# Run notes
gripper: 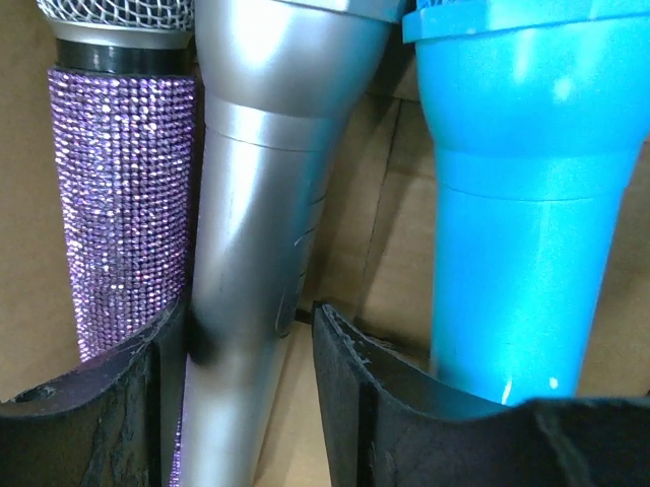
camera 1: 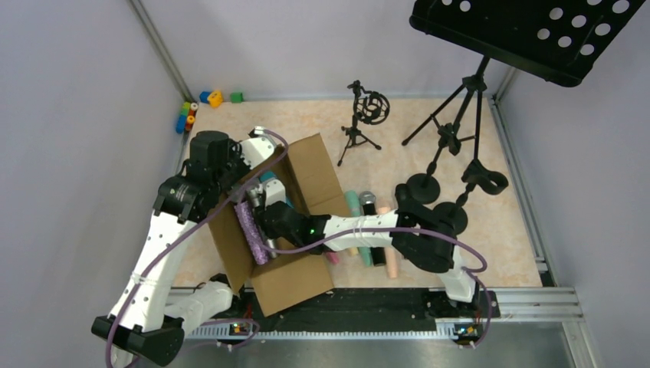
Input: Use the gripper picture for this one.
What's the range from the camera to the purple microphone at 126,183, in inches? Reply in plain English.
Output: About 4.8 inches.
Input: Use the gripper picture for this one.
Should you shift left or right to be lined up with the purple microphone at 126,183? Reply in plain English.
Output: Left, as far as I can tell.
